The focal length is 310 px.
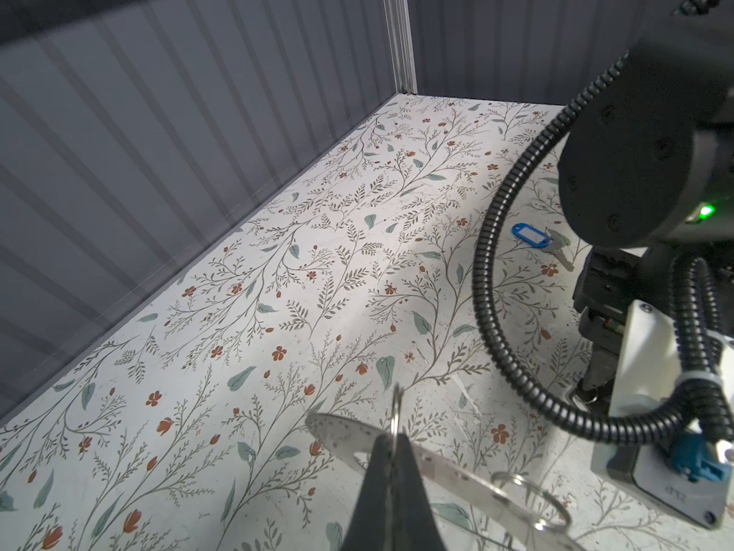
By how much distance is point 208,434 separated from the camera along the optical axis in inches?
12.39

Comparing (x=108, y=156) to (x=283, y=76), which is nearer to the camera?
(x=108, y=156)

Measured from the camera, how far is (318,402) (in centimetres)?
30.5

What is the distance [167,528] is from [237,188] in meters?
0.446

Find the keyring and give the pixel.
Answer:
(335, 430)

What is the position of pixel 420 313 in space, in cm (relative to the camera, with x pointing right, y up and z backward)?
(6.1, -4.0, -33.8)

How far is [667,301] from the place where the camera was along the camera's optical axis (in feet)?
0.488

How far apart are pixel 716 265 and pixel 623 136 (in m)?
0.090

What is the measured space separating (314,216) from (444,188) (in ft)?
0.685

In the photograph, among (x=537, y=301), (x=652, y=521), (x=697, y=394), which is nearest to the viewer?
(x=697, y=394)

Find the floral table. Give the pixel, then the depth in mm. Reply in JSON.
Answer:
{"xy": [283, 295], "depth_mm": 407}

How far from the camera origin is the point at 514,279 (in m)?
0.334

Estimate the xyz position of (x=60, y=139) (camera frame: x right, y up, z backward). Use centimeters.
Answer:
(-34.8, 14.5, -38.1)

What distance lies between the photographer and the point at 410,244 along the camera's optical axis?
16.11 inches

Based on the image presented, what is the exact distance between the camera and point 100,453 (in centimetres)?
33.2

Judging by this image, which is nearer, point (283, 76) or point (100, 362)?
point (100, 362)

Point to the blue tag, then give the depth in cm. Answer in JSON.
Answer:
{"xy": [529, 235], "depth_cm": 36.5}

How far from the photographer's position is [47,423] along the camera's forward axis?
37.4 centimetres

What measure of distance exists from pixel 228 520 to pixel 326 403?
0.364 ft

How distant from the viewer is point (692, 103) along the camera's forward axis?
0.081 metres
